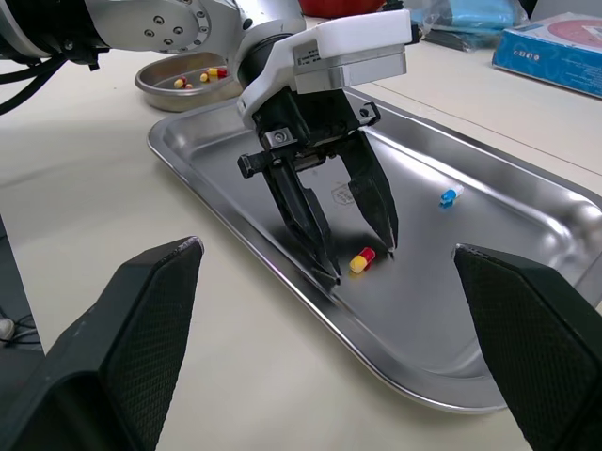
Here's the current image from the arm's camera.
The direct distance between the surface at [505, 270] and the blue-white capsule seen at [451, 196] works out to 0.209 meters.
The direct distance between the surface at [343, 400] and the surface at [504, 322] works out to 0.107 meters.
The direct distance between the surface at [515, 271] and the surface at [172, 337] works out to 0.073 meters.
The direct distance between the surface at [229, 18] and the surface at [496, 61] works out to 0.442 meters.
